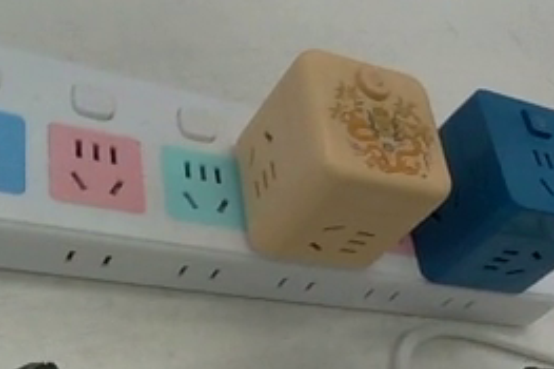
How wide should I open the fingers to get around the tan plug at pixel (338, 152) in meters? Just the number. 0.08
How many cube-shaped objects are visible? Two
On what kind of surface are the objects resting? A plain, whitish surface
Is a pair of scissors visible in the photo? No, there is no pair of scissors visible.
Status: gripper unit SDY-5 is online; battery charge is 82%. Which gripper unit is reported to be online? The gripper unit reported to be online is SDY-5.
